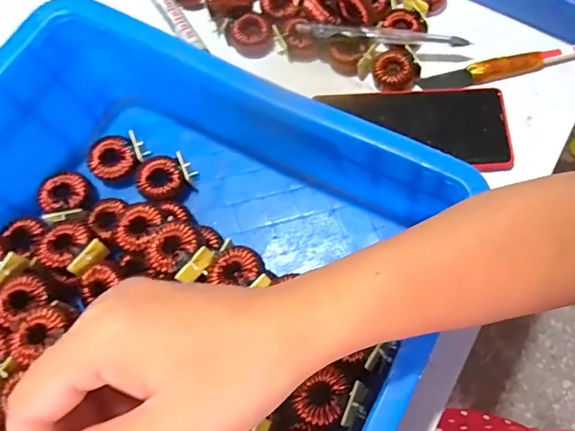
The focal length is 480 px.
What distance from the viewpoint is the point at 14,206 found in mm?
395

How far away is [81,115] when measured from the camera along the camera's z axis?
42.1 centimetres

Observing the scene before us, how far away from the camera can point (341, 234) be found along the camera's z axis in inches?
14.72

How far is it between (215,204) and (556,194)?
10.21 inches

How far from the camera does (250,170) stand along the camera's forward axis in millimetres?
403

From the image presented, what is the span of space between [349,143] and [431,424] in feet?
0.67

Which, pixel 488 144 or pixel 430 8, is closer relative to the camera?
pixel 488 144

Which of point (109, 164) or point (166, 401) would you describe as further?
point (109, 164)

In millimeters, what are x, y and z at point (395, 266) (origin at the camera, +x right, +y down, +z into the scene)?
(47, 22, 199)

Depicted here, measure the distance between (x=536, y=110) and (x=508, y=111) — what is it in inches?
1.10

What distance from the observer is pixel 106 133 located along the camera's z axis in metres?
0.44

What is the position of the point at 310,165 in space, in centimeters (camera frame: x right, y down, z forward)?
(2.2, -3.8, 37.9)

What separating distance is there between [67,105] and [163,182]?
88mm

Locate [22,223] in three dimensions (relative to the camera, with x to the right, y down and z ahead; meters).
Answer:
(-0.183, 0.008, 0.397)

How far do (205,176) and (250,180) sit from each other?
36mm

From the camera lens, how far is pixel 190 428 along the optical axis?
0.585 ft

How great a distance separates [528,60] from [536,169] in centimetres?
10.5

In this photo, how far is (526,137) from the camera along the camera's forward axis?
38.5 cm

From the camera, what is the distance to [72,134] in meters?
0.42

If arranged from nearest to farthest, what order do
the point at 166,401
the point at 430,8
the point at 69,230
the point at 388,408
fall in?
the point at 166,401 < the point at 388,408 < the point at 69,230 < the point at 430,8

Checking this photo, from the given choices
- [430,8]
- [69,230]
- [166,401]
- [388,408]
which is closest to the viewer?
[166,401]

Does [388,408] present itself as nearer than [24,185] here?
Yes

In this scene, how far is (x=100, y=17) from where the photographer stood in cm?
36.9
